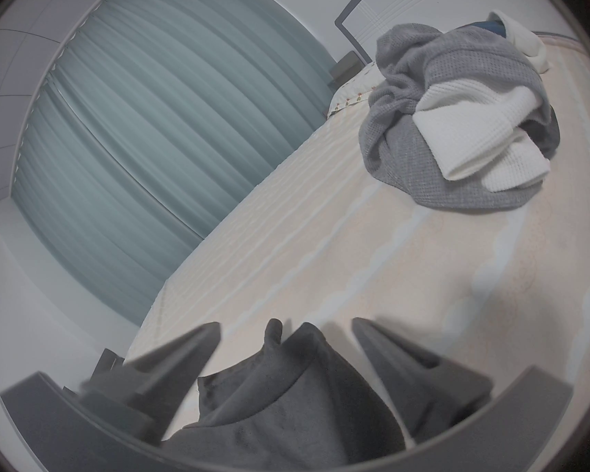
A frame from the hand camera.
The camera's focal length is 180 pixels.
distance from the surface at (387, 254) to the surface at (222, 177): 1284 mm.
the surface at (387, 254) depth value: 139 mm.
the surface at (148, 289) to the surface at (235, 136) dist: 1689 mm.
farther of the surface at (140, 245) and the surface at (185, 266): The surface at (140, 245).
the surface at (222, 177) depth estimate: 1188 mm.
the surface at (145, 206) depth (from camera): 1125 mm.
